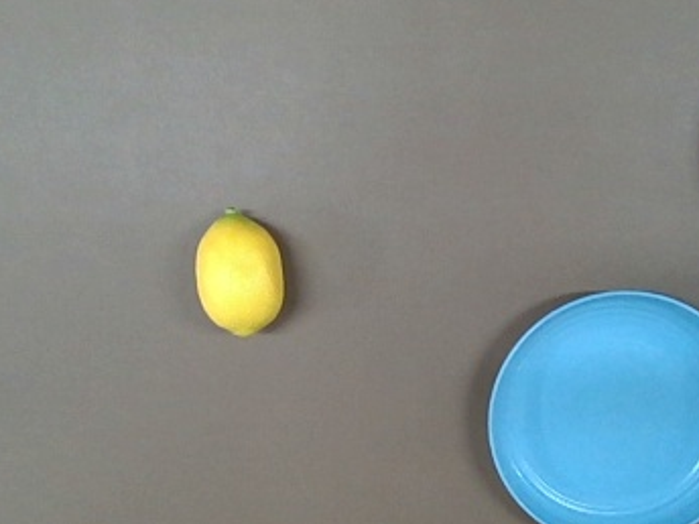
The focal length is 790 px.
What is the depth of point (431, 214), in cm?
59.7
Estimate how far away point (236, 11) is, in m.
0.584
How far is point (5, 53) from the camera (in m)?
0.595
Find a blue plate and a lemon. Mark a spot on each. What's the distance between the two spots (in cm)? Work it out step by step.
Blue plate: at (622, 405), depth: about 60.2 cm
Lemon: at (238, 256), depth: about 55.2 cm
Offset in the image plane: about 30.6 cm
Depth offset = 60.2 - 55.2 = 5.0 cm
Distance = sqrt(offset in the image plane^2 + depth offset^2) = sqrt(30.6^2 + 5.0^2) = 31.0 cm
